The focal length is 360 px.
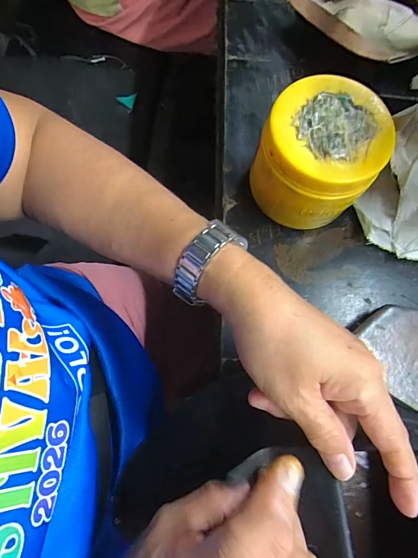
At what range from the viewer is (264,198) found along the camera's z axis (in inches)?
12.12

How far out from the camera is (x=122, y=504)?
0.282 meters

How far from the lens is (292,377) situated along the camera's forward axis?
18.5 centimetres

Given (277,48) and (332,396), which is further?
(277,48)

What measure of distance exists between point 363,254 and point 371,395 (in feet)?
0.575

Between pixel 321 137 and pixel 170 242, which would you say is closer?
pixel 170 242

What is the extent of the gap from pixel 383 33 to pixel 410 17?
0.035 meters

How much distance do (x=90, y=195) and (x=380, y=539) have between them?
0.301 m

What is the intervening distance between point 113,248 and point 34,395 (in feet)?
0.336

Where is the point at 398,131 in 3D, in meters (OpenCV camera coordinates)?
(0.143, -0.111, 0.268)

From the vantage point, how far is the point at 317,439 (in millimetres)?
197

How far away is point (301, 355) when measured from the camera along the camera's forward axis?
0.183 m

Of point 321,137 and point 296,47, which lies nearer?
point 321,137

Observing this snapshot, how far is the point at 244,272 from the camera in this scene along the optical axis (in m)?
0.199

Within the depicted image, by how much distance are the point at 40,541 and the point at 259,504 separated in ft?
0.379

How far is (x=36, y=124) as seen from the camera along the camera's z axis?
0.248 m

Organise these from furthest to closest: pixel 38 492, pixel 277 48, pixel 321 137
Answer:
pixel 277 48 > pixel 321 137 > pixel 38 492

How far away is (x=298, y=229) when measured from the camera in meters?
0.329

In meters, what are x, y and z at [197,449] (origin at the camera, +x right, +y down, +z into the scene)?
(-0.010, 0.147, 0.308)

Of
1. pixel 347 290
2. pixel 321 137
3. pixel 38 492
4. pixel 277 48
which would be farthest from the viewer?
pixel 277 48

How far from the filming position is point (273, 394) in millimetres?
193

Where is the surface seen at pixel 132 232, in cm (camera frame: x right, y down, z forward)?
(-5.0, -3.0, 23.0)

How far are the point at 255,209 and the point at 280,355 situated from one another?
0.598ft
